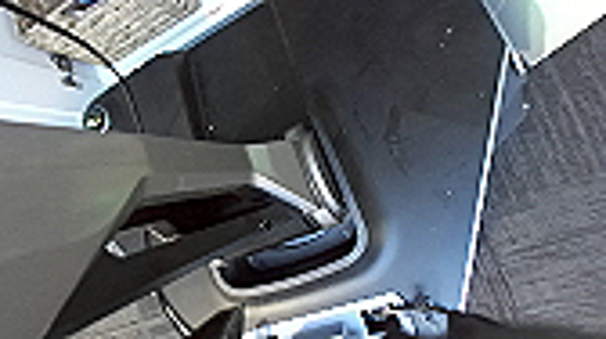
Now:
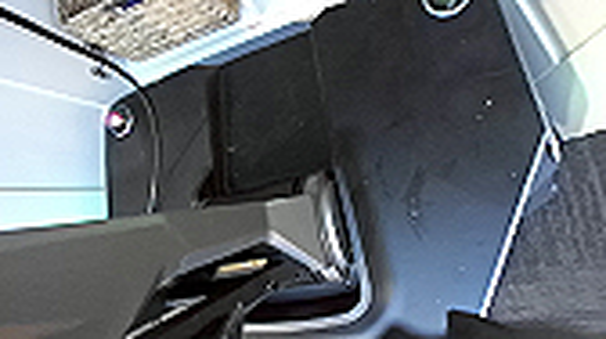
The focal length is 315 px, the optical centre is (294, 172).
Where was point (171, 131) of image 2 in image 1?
[149, 121]
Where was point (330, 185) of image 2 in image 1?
[310, 137]
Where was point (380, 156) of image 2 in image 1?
[355, 103]
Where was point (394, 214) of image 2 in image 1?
[378, 156]
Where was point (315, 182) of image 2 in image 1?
[295, 134]
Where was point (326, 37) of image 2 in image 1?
[285, 1]
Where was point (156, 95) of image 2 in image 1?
[129, 89]
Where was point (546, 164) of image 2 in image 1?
[511, 77]
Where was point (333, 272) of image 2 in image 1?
[326, 214]
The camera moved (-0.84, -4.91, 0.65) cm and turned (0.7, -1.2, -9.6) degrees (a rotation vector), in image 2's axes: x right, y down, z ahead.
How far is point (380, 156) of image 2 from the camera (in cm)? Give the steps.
Same point in image 1: (355, 103)
Lens distortion: small
Corrected for the turn = (355, 103) rotated by (-0.7, 1.2, 9.6) degrees = (372, 118)
Parallax in y = 118 - 156 = -38 px
Pixels from centre = 118 - 172 = -54 px
Depth = (focal length * move down - pixels from centre * move ahead) / parallax = (315 * (-4.91) - (-54) * 0.65) / (-38) = (-1546.65 - (-35.1)) / (-38) = -1511.55 / (-38) = 39.8 cm
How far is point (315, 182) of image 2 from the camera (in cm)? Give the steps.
Same point in image 1: (295, 134)
Lens distortion: small
Corrected for the turn = (295, 134) rotated by (-0.7, 1.2, 9.6) degrees = (308, 139)
Parallax in y = 139 - 182 = -43 px
Pixels from centre = 139 - 172 = -33 px
Depth = (focal length * move down - pixels from centre * move ahead) / parallax = (315 * (-4.91) - (-33) * 0.65) / (-43) = (-1546.65 - (-21.45)) / (-43) = -1525.2 / (-43) = 35.5 cm
